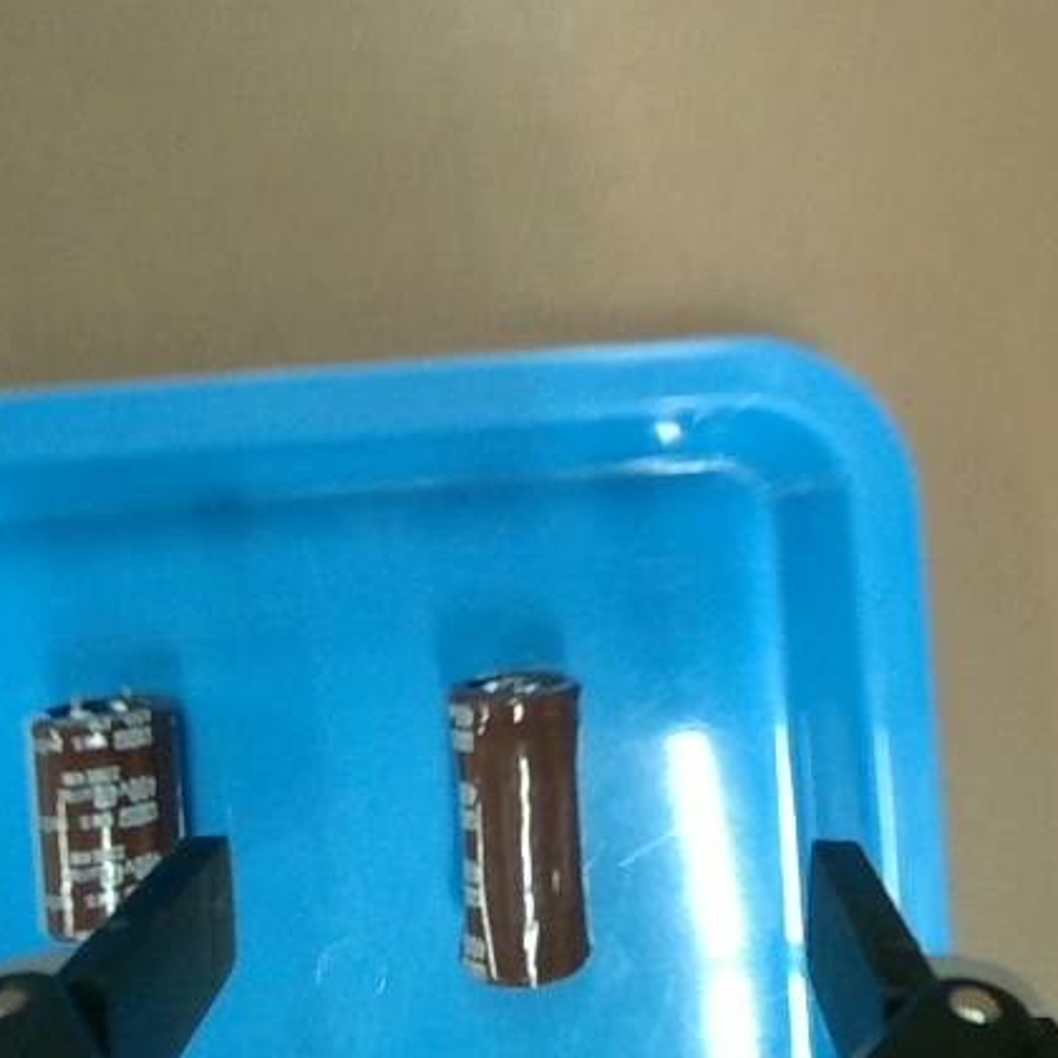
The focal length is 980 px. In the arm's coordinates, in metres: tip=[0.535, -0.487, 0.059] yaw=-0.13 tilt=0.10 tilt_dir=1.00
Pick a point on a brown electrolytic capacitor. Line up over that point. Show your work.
Brown electrolytic capacitor: pixel (522, 830)
Where the gripper would land: (524, 832)
Offset right in the image ≈ 0.000 m
Offset up in the image ≈ 0.001 m
Image right, in the arm's axes = (cos(yaw), sin(yaw)) = (cos(-0.13), sin(-0.13)) = (0.992, -0.130)
Image up, in the arm's axes = (-sin(yaw), cos(yaw)) = (0.130, 0.992)
Move = offset right * image right + offset up * image up = 0.000 * (0.992, -0.130) + 0.001 * (0.130, 0.992) = (0.000, 0.001) m
Target = tip + move = (0.535, -0.487) + (0.000, 0.001) = (0.535, -0.486) m
Distance to move = sqrt(0.000^2 + 0.001^2) = 0.001 m
Lined up already (within 0.02 m)? 0.001 < 0.02, so yes
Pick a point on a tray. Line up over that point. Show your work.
Tray: pixel (401, 401)
Where the gripper would land: (524, 832)
Offset right in the image ≈ -0.023 m
Offset up in the image ≈ 0.087 m
Image right, in the arm's axes = (cos(yaw), sin(yaw)) = (cos(-0.13), sin(-0.13)) = (0.992, -0.130)
Image up, in the arm's axes = (-sin(yaw), cos(yaw)) = (0.130, 0.992)
Move = offset right * image right + offset up * image up = -0.023 * (0.992, -0.130) + 0.087 * (0.130, 0.992) = (-0.012, 0.089) m
Target = tip + move = (0.535, -0.487) + (-0.012, 0.089) = (0.523, -0.398) m
Distance to move = sqrt((-0.012)^2 + 0.089^2) = 0.090 m
Lined up already (within 0.02 m)? 0.090 >= 0.02, so no
